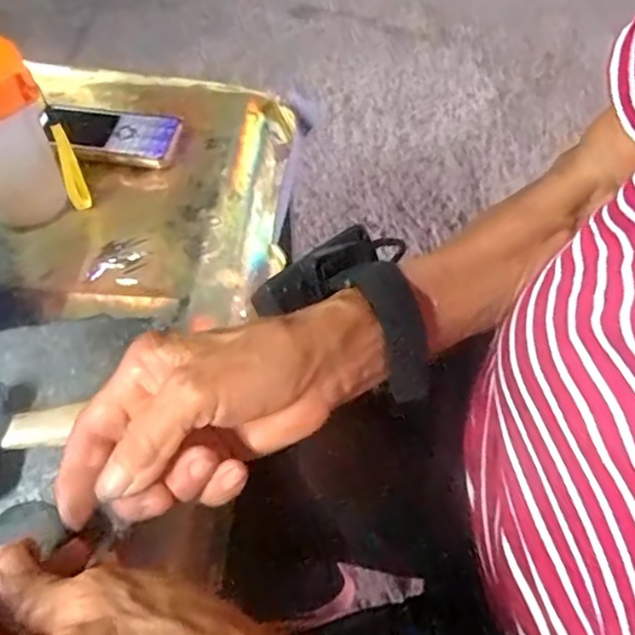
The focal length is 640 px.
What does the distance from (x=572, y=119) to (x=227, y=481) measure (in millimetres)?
1302

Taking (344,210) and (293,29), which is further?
(293,29)

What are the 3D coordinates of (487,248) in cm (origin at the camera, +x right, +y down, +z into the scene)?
(8.3, -3.4, 31.3)

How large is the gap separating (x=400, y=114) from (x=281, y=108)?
0.904 meters

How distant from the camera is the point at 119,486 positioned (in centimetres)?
26.2

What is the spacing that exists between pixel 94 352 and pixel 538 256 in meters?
0.248

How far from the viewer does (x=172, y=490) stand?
0.266 meters

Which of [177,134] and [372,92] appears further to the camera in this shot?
[372,92]

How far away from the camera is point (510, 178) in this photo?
1.300 metres

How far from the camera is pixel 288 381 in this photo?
259 millimetres

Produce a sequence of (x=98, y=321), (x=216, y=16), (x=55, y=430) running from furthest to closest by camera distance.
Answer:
(x=216, y=16) → (x=98, y=321) → (x=55, y=430)

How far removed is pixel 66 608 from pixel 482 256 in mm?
225

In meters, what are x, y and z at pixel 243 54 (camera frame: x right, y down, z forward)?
(-0.177, -0.629, 1.487)

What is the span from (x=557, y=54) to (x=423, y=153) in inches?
17.78

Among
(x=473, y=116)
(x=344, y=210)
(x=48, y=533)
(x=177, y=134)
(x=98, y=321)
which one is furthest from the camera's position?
(x=473, y=116)

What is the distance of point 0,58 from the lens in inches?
16.11

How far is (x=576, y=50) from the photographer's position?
1460mm

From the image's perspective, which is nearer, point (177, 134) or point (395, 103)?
point (177, 134)

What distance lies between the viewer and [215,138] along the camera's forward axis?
0.561m

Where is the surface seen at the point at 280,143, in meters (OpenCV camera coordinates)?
(-0.034, -0.162, 0.586)

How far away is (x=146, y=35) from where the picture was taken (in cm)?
150.7

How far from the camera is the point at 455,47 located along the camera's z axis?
5.045 ft

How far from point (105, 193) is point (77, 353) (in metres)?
0.203
